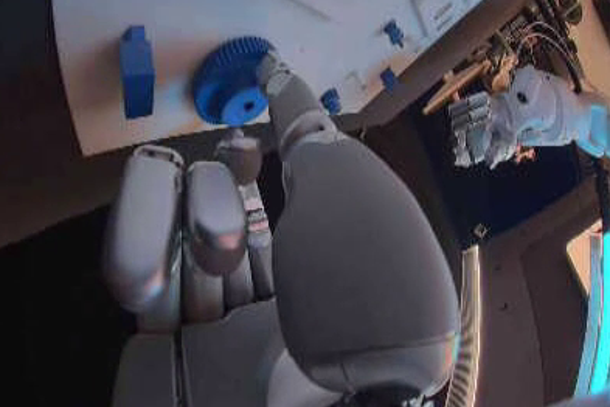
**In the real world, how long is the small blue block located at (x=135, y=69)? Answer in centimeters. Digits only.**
3.2

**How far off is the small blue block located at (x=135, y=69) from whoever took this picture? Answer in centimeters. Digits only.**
6.0

